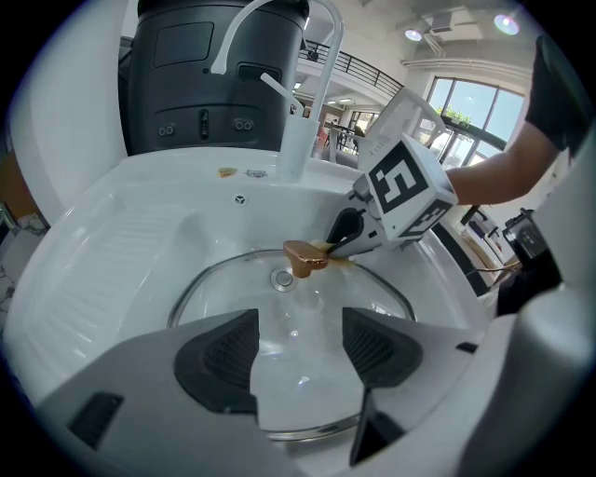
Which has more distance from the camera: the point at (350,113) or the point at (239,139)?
point at (350,113)
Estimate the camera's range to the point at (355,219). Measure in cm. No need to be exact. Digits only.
21
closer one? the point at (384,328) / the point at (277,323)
point at (384,328)
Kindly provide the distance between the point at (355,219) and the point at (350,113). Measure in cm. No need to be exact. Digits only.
652
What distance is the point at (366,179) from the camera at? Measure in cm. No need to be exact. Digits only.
15
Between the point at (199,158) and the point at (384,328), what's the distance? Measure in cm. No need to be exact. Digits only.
38
